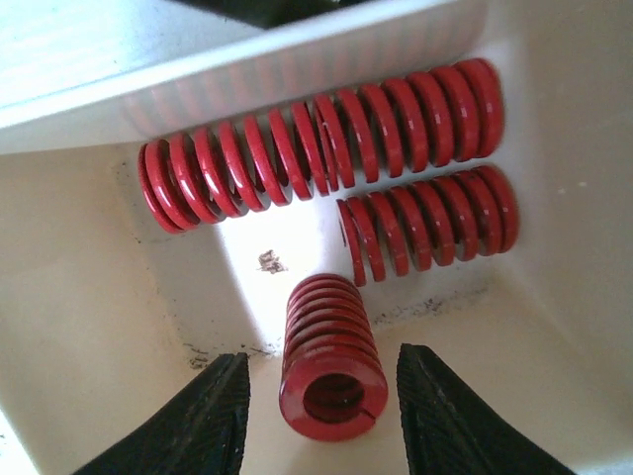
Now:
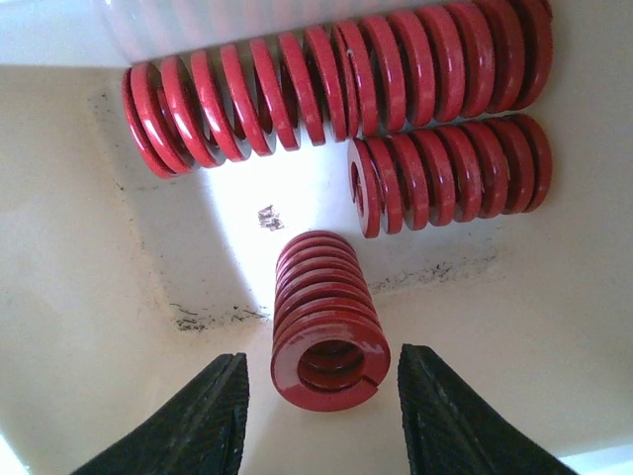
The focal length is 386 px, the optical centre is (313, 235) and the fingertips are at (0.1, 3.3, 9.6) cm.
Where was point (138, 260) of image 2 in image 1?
[154, 304]
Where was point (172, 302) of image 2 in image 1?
[185, 342]
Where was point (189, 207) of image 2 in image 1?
[199, 255]
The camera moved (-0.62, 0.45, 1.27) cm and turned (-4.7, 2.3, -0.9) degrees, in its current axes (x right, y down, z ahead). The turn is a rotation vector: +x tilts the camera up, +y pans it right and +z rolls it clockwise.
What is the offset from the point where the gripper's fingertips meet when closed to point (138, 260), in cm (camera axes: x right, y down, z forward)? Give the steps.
In image 1: (154, 304)
Lens distortion: small
Without the rotation = (154, 304) rotated by (4.7, -2.3, 0.9) degrees = (137, 270)
Parallax in y = 270 - 260 = 10 px
Pixels from centre = 270 - 235 = 35 px
Depth = (focal length * move down - pixels from centre * move ahead) / parallax = (386 * 0.45 - 35 * 1.27) / 10 = (173.7 - 44.45) / 10 = 129.25 / 10 = 12.9 cm
Right of the camera = (x - centre x) * depth / focal length = (138 - 313) * 12.9 / 386 = -5.8 cm
Down from the camera = (y - centre y) * depth / focal length = (260 - 235) * 12.9 / 386 = 0.8 cm
From the fingertips = (right, down, depth) - fingertips = (-5.8, 0.8, 12.9) - (0.1, 3.3, 9.6) = (-5.9, -2.5, 3.3) cm
Is that point where the fingertips would close? no
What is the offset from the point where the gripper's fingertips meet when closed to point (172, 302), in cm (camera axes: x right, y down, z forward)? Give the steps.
In image 1: (185, 342)
Lens distortion: small
Without the rotation = (185, 342) rotated by (4.7, -2.3, 0.9) degrees = (169, 308)
Parallax in y = 308 - 302 = 6 px, too small to triangulate
Estimated depth: about 14.1 cm
Right of the camera = (x - centre x) * depth / focal length = (172 - 313) * 14.1 / 386 = -5.2 cm
Down from the camera = (y - centre y) * depth / focal length = (302 - 235) * 14.1 / 386 = 2.4 cm
From the fingertips = (right, down, depth) - fingertips = (-5.2, 2.4, 14.1) - (0.1, 3.3, 9.6) = (-5.3, -0.9, 4.5) cm
Is that point where the fingertips would close? no
